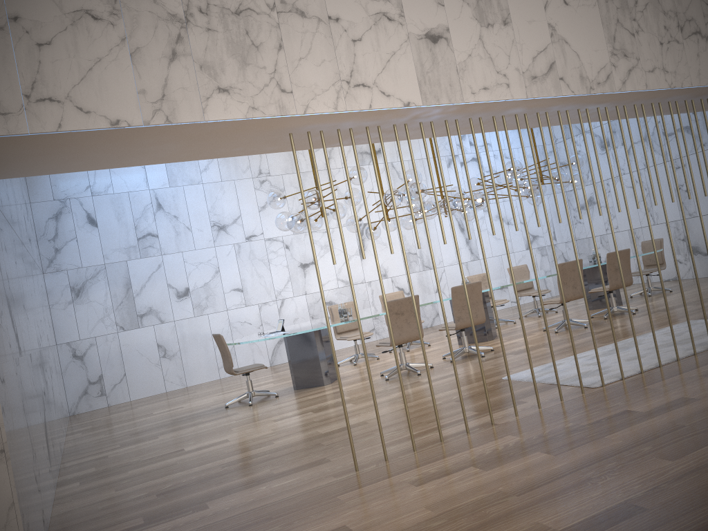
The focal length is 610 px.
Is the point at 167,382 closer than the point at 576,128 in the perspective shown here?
Yes

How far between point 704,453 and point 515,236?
1164 cm

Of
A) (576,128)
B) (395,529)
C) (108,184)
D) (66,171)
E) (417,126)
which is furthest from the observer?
(576,128)

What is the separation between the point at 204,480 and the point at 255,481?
0.55m

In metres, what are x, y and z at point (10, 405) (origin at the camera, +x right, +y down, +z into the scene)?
(-2.04, 0.83, 3.63)

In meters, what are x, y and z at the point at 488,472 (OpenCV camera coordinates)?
(0.83, 1.28, 3.79)

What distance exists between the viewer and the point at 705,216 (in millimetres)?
12285

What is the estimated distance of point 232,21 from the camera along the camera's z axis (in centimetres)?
403

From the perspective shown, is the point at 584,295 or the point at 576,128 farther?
the point at 576,128

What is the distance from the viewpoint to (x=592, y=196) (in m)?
14.8

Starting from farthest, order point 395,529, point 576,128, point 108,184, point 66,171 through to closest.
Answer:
point 576,128 > point 108,184 > point 66,171 > point 395,529

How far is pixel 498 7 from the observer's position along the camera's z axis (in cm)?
494

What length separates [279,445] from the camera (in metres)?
5.52

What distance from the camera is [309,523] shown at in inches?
139

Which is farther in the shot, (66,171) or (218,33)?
(66,171)

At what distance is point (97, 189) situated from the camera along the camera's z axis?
1110 centimetres

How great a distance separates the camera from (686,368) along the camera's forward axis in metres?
5.37

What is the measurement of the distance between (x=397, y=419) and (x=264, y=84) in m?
3.20

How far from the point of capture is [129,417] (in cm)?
900

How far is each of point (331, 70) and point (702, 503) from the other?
3359 millimetres

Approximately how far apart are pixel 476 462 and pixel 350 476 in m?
0.87

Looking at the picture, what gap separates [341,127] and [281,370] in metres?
7.16

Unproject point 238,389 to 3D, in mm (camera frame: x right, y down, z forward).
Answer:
(-1833, 1964, 9705)
